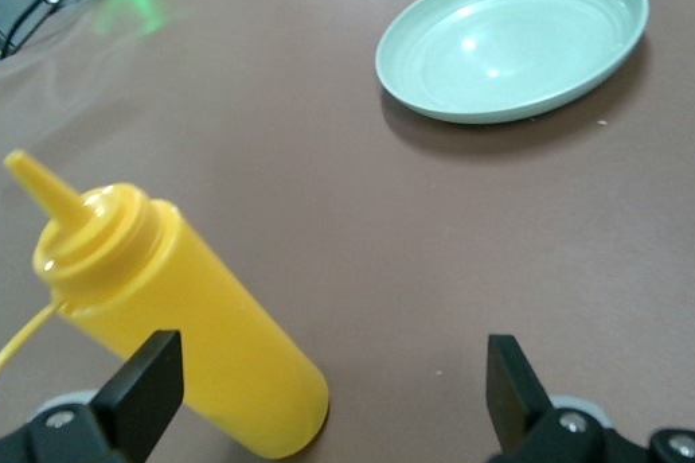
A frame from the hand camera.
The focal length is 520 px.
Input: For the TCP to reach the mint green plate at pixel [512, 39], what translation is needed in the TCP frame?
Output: Looks like 4.8 in right, 4.8 in up and 10.2 in forward.
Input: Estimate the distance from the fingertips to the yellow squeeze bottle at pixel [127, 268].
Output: The yellow squeeze bottle at pixel [127, 268] is 2.7 in away.
